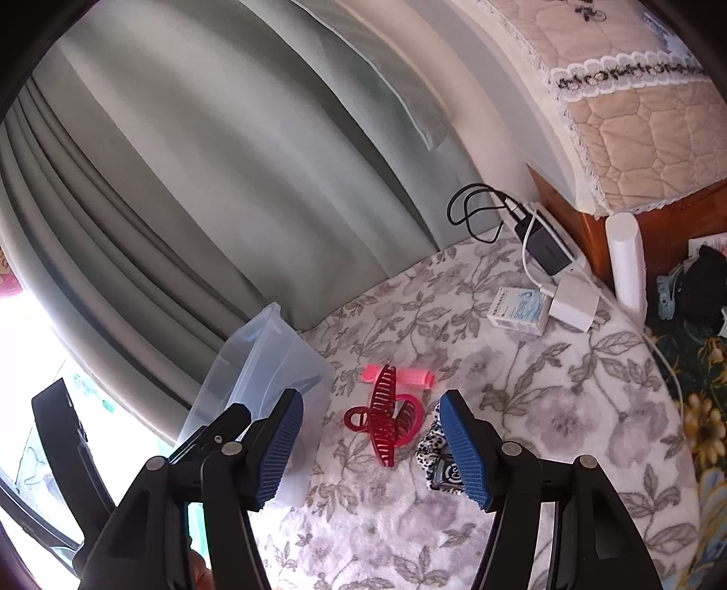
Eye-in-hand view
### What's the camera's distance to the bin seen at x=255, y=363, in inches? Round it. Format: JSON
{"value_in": 14}

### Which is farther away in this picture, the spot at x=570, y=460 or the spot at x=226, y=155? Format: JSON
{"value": "spot at x=226, y=155"}

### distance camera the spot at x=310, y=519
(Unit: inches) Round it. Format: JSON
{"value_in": 12}

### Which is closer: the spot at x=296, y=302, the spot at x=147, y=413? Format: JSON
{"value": "spot at x=147, y=413"}

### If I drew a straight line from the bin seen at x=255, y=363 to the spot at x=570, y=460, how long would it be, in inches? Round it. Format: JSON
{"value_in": 15}

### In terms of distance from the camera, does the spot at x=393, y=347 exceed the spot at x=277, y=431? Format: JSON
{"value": true}

